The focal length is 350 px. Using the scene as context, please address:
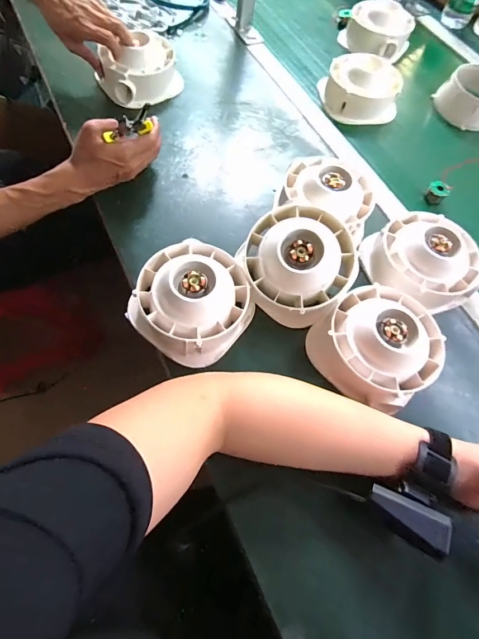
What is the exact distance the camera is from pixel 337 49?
744 millimetres

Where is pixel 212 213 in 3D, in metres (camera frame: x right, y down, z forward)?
(-0.041, -0.160, 0.516)

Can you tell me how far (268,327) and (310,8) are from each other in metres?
0.83

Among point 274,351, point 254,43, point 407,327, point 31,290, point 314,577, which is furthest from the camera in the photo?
point 31,290

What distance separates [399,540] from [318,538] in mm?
85

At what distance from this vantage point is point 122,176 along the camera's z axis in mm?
479

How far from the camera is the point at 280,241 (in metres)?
0.40

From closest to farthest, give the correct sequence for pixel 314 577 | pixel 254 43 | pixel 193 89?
pixel 314 577
pixel 193 89
pixel 254 43

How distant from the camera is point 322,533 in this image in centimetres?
36.0

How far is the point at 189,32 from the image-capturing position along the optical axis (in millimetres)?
694

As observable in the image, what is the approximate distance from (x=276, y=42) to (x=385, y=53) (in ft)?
0.73

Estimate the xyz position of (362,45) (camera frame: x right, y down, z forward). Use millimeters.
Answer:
(252, -570, 723)

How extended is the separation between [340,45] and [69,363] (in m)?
1.08

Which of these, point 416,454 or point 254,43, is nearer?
point 416,454

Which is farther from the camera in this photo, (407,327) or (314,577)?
(407,327)

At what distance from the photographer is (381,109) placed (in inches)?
24.94

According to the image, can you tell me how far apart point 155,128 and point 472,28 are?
0.86 meters

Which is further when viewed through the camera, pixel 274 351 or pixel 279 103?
pixel 279 103

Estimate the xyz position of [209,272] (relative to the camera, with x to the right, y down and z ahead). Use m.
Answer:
(-0.035, -0.055, 0.394)

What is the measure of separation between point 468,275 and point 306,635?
436 mm

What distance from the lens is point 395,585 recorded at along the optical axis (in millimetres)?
369

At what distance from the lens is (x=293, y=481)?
36.2 centimetres

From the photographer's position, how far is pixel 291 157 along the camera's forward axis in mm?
584
